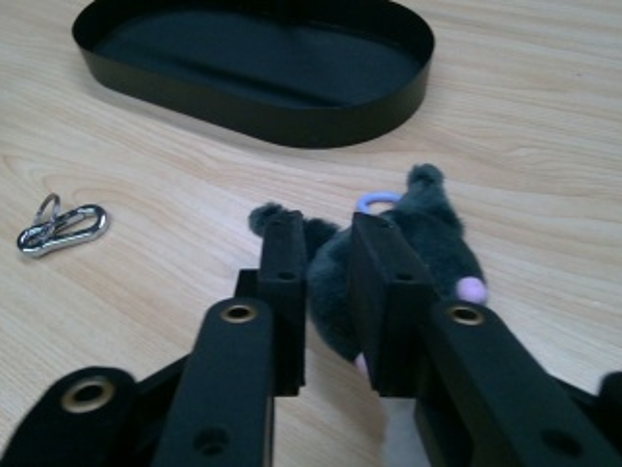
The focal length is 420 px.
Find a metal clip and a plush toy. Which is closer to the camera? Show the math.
Metal clip: at (41, 238), depth ≈ 22.9 cm
Plush toy: at (424, 228), depth ≈ 16.6 cm
Comparison: 16.6 < 22.9
Answer: plush toy
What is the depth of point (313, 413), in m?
0.17
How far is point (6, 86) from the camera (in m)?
0.35
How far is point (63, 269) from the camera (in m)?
0.23
